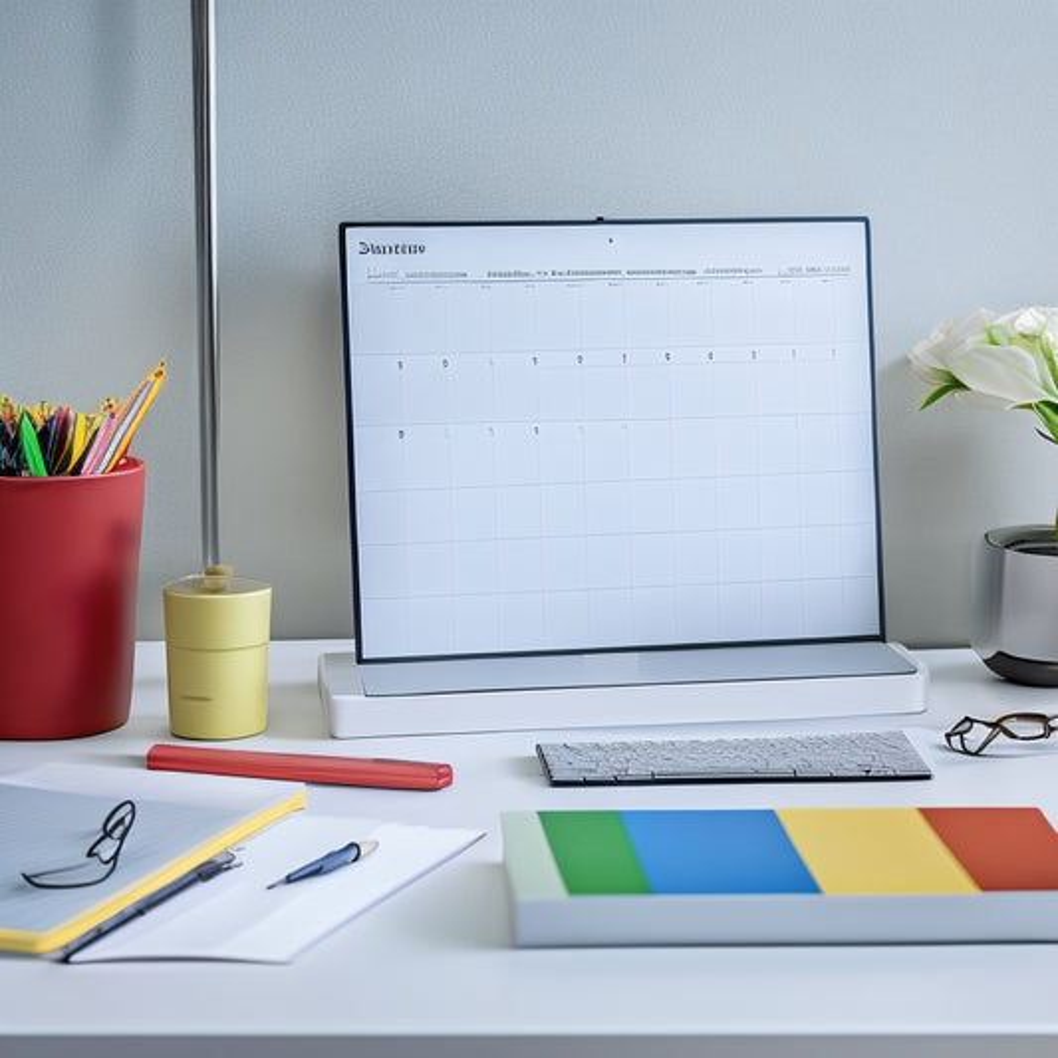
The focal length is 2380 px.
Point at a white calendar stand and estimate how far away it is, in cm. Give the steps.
Position in the image: (612, 703)
Edges: (326, 709), (922, 691)
Size in pixels = √((922 − 326)² + (709 − 691)²) = 596 px
Physical size ≈ 43.1 cm
Distance = focal length × physical size ÷ size in pixels = 2380 × 43.1 ÷ 596 = 172.1 cm
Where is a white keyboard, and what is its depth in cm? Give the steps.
Position in the image: (735, 759)
Edges: (540, 763), (922, 759)
Size in pixels = √((922 − 540)² + (763 − 759)²) = 382 px
Physical size ≈ 25.9 cm
Distance = focal length × physical size ÷ size in pixels = 2380 × 25.9 ÷ 382 = 161.4 cm
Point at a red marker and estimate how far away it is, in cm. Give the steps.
Position in the image: (298, 767)
Edges: (147, 755), (449, 779)
Size in pixels = √((449 − 147)² + (779 − 755)²) = 303 px
Physical size ≈ 20.3 cm
Distance = focal length × physical size ÷ size in pixels = 2380 × 20.3 ÷ 303 = 159.5 cm
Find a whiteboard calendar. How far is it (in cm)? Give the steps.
Position in the image: (608, 437)
Edges: (350, 441), (870, 429)
Size in pixels = √((870 − 350)² + (441 − 429)²) = 520 px
Physical size ≈ 39.8 cm
Distance = focal length × physical size ÷ size in pixels = 2380 × 39.8 ÷ 520 = 182.2 cm
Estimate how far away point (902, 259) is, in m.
1.952
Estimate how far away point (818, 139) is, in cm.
193.0
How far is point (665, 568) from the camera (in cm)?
182.8
